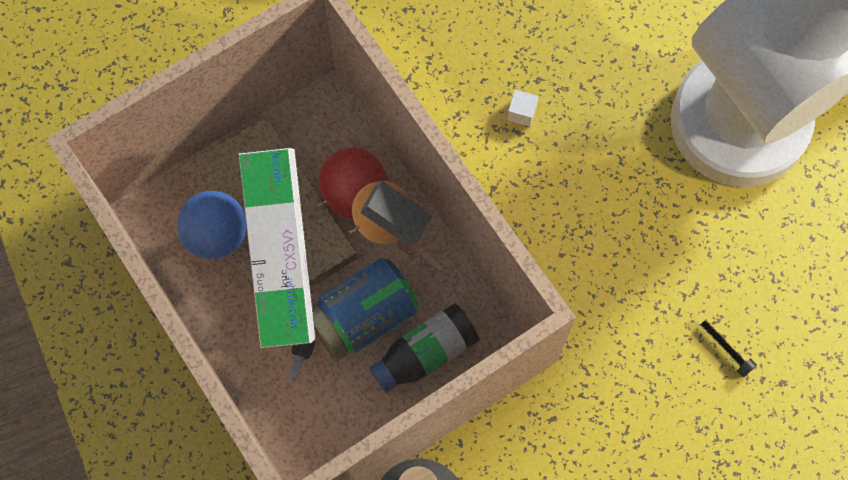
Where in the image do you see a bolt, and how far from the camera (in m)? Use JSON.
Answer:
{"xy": [729, 349], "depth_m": 1.276}

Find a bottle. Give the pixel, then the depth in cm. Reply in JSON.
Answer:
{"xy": [425, 348], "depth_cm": 124.4}

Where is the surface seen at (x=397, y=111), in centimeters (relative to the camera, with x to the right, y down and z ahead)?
(-2.5, -12.1, 122.8)

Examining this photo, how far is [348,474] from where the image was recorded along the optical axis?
3.657 ft

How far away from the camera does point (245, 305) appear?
51.30 inches

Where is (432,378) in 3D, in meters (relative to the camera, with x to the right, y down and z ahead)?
(0.008, 0.135, 1.279)

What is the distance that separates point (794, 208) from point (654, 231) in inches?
5.75

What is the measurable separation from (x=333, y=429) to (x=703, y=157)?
0.458 meters

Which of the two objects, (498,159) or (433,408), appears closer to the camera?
(433,408)

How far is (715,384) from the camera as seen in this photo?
127.9cm

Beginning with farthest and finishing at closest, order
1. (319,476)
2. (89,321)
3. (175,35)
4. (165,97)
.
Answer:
1. (175,35)
2. (89,321)
3. (165,97)
4. (319,476)

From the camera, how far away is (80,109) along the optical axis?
1.373m

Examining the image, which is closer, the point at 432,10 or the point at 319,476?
the point at 319,476

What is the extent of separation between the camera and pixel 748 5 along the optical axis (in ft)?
3.851

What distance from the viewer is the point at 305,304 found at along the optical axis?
119.9cm

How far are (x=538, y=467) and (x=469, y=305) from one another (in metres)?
0.173

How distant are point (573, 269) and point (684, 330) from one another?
12.5 cm

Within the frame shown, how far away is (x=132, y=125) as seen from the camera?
48.17 inches

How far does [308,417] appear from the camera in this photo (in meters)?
1.268
